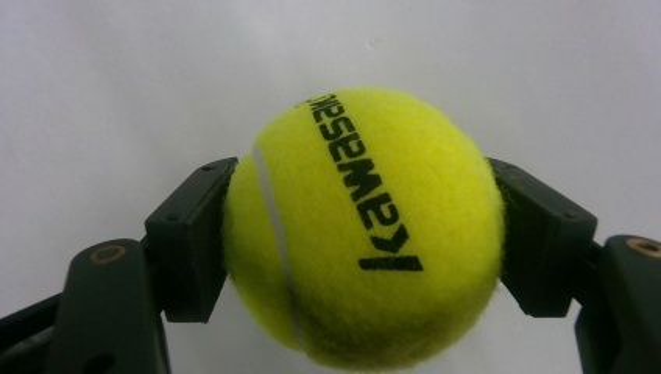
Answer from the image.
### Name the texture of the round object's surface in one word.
Fuzzy

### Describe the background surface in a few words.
A plain, whitish-grey surface

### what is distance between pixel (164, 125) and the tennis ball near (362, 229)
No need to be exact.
0.11 m

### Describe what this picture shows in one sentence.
A yellow-green tennis ball with black lettering is held between two black gripper fingers against a plain whitish-grey background.

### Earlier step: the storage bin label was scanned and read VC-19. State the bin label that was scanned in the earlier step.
VC-19

